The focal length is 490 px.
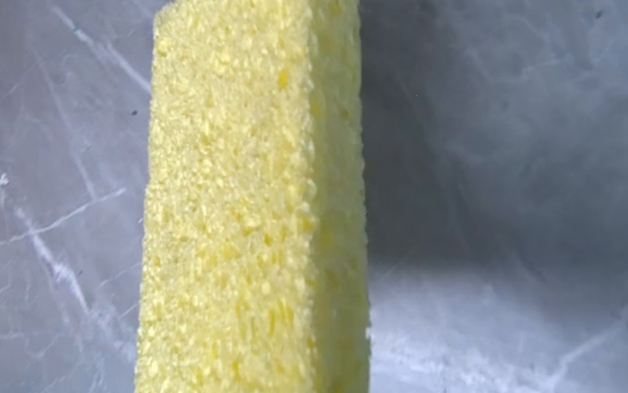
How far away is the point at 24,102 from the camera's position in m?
0.246

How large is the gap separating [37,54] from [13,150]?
5.0 cm

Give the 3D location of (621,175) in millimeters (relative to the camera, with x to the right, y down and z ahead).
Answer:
(82, -6, 131)

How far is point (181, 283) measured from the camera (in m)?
0.133

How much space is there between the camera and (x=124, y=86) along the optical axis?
21.2 centimetres

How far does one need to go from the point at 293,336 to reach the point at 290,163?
3.2cm

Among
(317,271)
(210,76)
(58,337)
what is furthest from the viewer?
(58,337)

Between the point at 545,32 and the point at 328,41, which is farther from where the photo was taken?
the point at 545,32

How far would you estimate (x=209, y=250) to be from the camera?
4.90 inches

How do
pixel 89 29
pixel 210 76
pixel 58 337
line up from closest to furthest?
1. pixel 210 76
2. pixel 89 29
3. pixel 58 337

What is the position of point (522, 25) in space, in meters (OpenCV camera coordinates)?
(0.059, -0.046, 0.137)

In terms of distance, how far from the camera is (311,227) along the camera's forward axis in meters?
0.098

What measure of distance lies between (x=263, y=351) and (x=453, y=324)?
7.5 centimetres

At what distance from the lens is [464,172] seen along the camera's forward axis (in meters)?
0.150

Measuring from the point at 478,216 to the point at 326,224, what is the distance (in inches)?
2.73

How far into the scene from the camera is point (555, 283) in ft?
0.465

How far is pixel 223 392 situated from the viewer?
0.115m

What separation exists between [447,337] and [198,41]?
0.371 feet

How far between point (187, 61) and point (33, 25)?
147 millimetres

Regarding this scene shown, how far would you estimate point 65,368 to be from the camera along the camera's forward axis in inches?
9.85

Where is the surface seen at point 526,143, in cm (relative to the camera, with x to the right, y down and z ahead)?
(6.1, -1.5, 14.1)

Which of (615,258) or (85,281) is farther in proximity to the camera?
(85,281)

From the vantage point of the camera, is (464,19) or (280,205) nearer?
(280,205)
